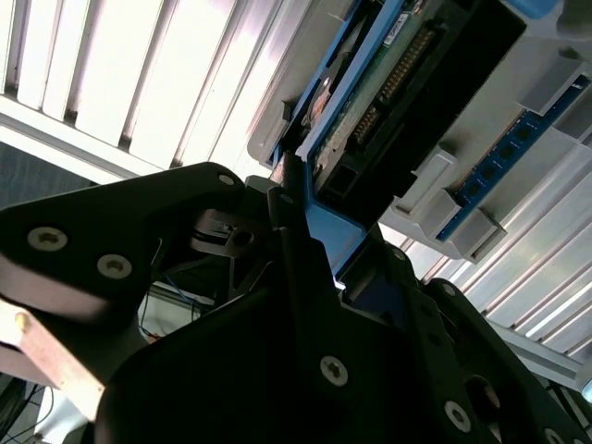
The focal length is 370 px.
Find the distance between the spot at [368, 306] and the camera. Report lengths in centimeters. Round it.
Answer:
12 centimeters.
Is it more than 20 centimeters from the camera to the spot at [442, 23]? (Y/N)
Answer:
N.
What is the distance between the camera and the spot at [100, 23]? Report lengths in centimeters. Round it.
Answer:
23 centimeters.
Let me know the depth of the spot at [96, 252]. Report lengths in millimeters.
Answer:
69 millimeters.
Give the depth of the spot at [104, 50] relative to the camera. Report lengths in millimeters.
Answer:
238 millimeters.
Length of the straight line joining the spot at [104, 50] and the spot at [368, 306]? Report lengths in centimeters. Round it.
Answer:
24 centimeters.
